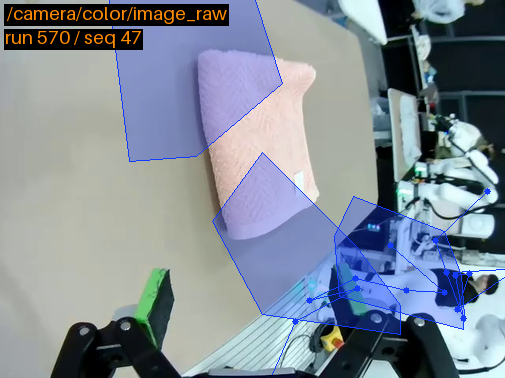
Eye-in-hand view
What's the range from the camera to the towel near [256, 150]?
0.37 meters

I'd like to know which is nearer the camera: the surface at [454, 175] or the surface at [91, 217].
the surface at [91, 217]

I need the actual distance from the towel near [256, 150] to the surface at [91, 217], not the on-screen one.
0.22 meters

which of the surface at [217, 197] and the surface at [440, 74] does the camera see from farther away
the surface at [440, 74]

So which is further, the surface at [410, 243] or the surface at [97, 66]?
the surface at [410, 243]

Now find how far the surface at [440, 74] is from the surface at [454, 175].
2.40 meters

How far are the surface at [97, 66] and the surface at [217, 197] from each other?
0.23 meters

